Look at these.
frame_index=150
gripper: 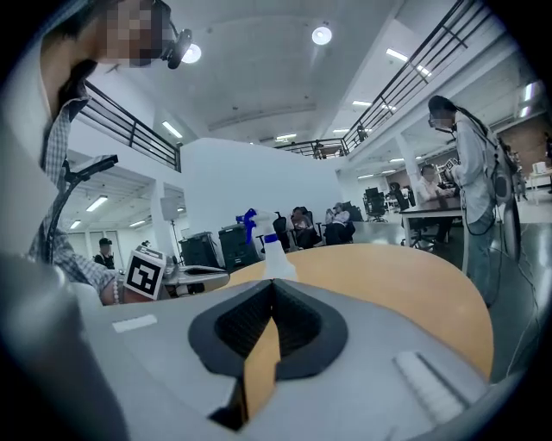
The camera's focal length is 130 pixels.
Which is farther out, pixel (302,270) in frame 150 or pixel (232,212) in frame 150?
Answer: Pixel (232,212) in frame 150.
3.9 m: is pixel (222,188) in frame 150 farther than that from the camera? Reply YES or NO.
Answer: NO.
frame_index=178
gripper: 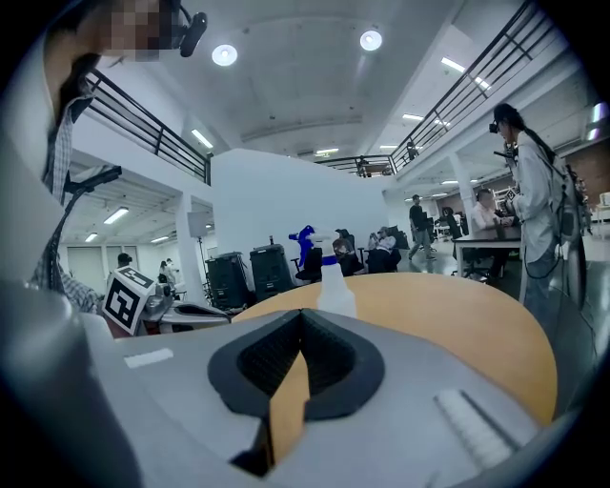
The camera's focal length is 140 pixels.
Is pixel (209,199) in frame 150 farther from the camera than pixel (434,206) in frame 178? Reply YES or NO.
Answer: NO.
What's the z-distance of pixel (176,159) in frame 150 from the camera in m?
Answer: Approximately 2.52 m.
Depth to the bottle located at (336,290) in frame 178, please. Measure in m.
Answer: Approximately 0.25 m.
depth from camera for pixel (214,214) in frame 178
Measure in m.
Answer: Approximately 2.56 m.
